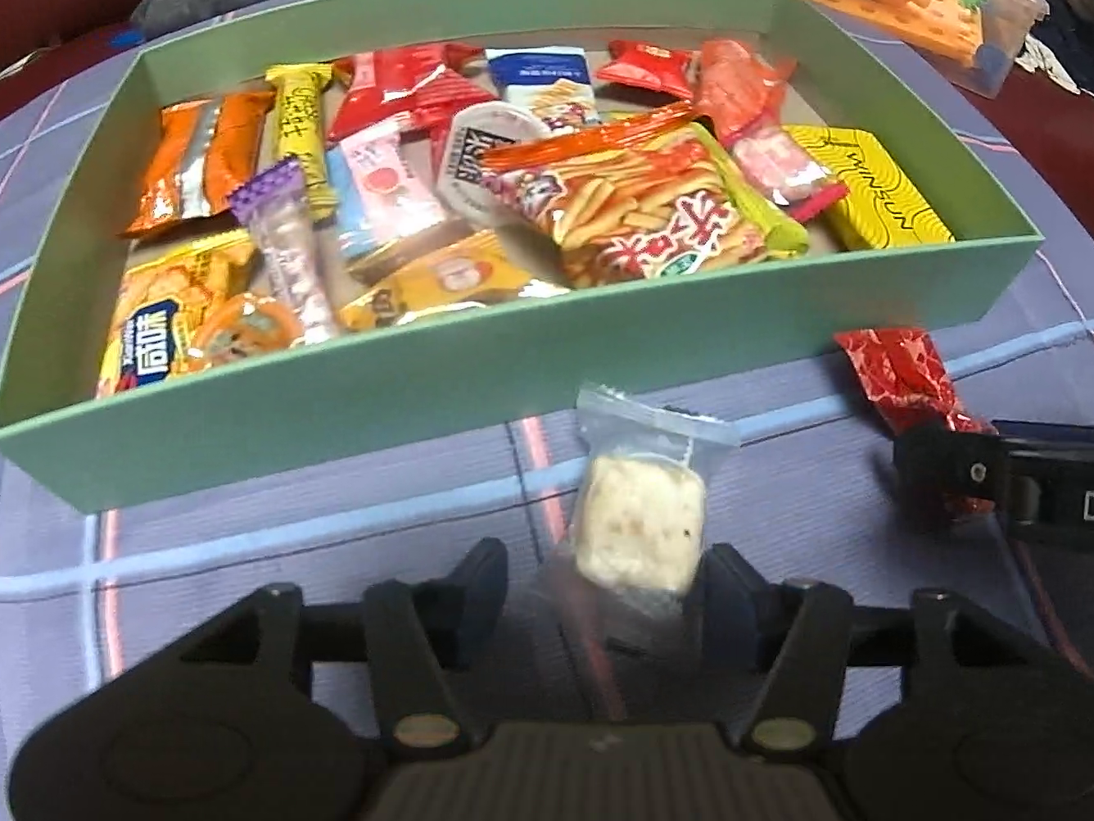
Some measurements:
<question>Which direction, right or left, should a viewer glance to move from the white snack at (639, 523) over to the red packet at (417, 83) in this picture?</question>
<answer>left</answer>
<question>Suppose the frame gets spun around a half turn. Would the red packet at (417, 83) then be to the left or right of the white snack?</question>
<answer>right</answer>
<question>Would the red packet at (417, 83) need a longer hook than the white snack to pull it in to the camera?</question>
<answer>yes</answer>
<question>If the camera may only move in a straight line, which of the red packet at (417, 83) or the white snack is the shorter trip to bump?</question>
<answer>the white snack</answer>
